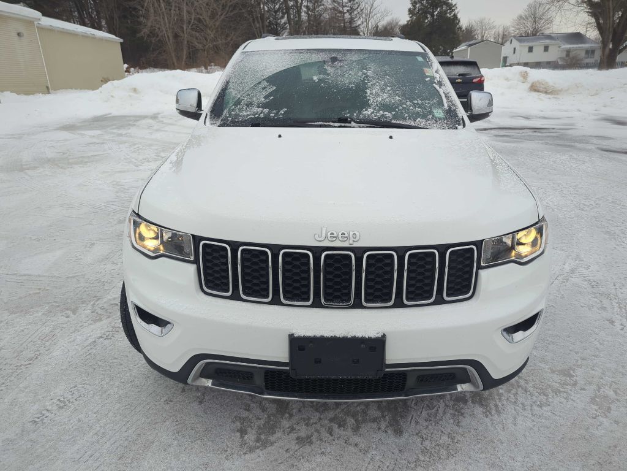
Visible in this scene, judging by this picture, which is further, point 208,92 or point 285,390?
point 208,92

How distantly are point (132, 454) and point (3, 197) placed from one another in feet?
16.1

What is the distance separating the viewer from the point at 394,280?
165 centimetres

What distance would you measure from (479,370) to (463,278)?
377 millimetres

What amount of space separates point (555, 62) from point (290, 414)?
8317 centimetres

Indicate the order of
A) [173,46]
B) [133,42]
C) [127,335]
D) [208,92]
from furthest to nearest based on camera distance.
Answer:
[133,42] → [173,46] → [208,92] → [127,335]

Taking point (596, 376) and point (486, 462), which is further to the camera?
point (596, 376)

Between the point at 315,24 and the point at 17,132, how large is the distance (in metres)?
36.9

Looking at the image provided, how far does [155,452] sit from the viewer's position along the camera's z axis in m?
1.90

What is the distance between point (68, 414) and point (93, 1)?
45873mm

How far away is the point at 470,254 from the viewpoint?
1677 millimetres

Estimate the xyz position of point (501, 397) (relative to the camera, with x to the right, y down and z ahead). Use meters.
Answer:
(0.96, 0.83, 2.20)

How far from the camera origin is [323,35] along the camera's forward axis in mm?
3787

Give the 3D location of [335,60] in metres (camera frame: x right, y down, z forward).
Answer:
(0.16, -1.27, 3.12)

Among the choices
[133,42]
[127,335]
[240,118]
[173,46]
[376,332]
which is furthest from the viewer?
[133,42]

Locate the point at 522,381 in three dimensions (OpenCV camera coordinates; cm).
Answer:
(112, 78, 231)

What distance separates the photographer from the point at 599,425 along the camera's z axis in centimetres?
202

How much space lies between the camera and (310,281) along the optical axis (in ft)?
5.44

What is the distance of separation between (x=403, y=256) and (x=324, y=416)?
958 mm

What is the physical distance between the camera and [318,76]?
299 centimetres

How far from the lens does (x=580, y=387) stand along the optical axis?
7.41 ft

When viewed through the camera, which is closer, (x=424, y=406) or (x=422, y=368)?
(x=422, y=368)

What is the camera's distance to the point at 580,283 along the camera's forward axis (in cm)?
334
